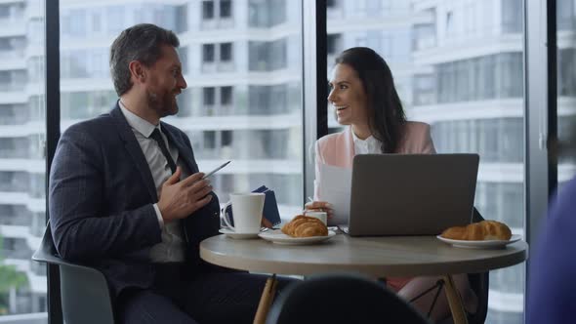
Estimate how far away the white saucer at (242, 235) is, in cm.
189.4
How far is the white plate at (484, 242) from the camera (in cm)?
168.7
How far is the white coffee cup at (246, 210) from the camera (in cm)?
188.4
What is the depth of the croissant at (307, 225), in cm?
177.6
